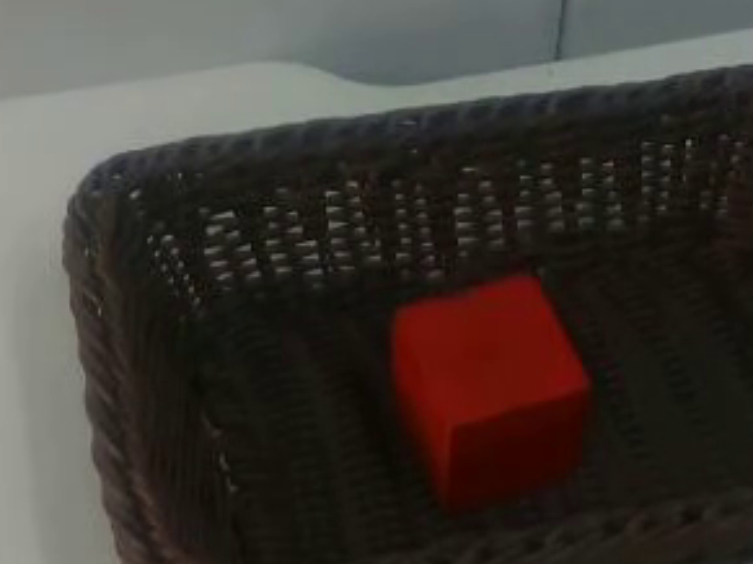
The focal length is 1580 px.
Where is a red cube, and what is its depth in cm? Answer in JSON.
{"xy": [490, 373], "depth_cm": 49.3}
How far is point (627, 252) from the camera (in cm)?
59.9
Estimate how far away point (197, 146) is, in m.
0.54
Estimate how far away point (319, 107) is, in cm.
66.1
